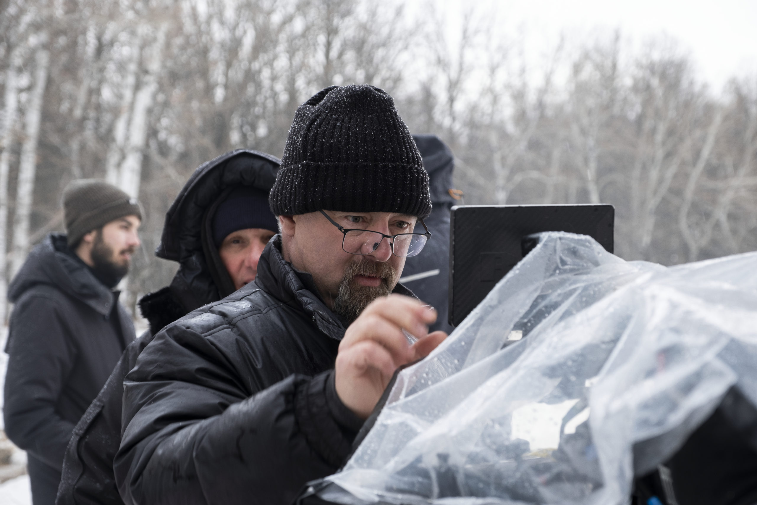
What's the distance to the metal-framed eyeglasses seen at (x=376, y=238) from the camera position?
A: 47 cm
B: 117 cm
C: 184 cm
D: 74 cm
B
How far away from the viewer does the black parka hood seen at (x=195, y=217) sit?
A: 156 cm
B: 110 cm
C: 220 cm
A
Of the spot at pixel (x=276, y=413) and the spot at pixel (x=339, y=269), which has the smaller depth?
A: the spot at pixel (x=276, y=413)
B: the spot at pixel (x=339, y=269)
A
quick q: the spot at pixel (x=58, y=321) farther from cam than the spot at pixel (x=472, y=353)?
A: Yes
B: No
A
